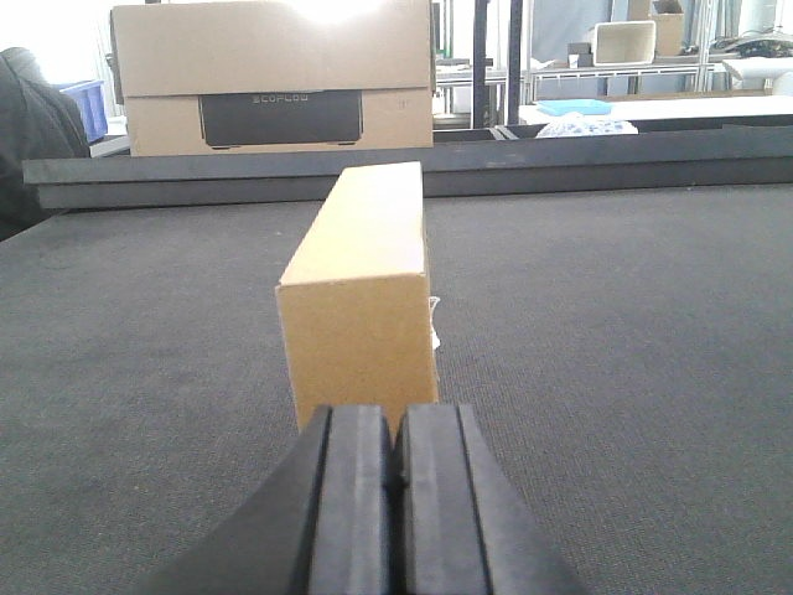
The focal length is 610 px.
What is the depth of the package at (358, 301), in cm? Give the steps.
Actual size ≈ 5.4 cm
Opposite edges: (277, 307), (429, 296)
Size in the image = √((429 - 277)² + (307 - 296)²) = 152 px
Depth = focal length × actual size / size in the image = 610 × 5.4 / 152 = 21.7 cm
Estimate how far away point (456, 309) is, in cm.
56.7
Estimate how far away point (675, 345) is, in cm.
48.3
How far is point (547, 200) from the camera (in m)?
0.92
